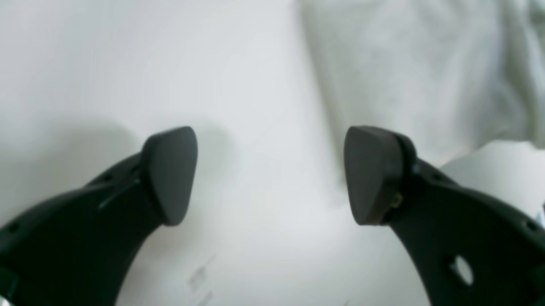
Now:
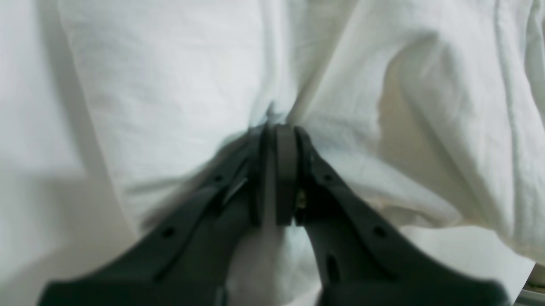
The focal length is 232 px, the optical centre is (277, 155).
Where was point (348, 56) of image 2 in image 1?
[304, 126]
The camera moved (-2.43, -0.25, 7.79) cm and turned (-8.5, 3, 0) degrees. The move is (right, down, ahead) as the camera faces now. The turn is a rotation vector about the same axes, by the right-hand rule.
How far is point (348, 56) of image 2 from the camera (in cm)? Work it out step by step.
Same point in image 1: (304, 126)
Lens distortion: small
Corrected for the turn = (304, 126) rotated by (8.5, -3, 0) degrees = (292, 90)
Parallax in x = 292 − 348 = -56 px
Pixels from centre = 292 − 277 = 15 px
Depth = (focal length × move right − pixels from centre × move ahead) / parallax = (232 × (-2.43) − 15 × 7.79) / (-56) = (-563.76 − 116.85) / (-56) = -680.61 / (-56) = 12.2 cm
